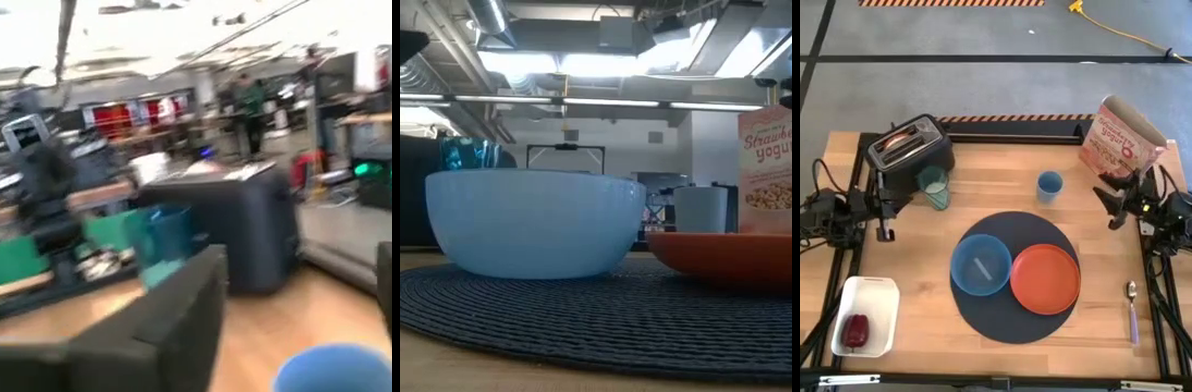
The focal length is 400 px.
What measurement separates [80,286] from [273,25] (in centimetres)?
530.8

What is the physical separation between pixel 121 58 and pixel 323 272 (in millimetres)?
5178

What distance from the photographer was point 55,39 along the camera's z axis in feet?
16.817

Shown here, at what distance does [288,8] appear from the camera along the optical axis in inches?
204.88

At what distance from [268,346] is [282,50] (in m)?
5.503

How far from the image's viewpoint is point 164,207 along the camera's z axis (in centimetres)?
57.6

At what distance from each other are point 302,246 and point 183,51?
517.5 centimetres

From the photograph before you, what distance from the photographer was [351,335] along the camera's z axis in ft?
1.437

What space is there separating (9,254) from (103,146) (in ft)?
4.842

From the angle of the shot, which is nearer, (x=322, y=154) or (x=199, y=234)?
(x=199, y=234)

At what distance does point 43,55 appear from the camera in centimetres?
516.4

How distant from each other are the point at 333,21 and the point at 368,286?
17.748 ft

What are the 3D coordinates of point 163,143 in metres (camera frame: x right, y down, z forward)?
(-0.399, -0.685, 5.438)

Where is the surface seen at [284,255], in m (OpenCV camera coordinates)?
(0.128, 0.086, 0.571)

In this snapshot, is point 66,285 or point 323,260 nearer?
point 323,260

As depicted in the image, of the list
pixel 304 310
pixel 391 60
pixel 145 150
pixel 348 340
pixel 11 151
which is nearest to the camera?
pixel 348 340

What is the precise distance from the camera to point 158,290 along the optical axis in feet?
0.260

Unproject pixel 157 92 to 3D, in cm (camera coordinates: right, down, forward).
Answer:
(-47.4, -133.7, 538.0)

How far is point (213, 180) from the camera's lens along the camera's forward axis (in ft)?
1.899

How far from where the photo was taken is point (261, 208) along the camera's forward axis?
0.548 meters

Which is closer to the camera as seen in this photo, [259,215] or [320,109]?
[259,215]

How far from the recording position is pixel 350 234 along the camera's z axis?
317.6 cm

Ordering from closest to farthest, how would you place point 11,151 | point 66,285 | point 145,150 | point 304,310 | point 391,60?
1. point 304,310
2. point 11,151
3. point 66,285
4. point 391,60
5. point 145,150
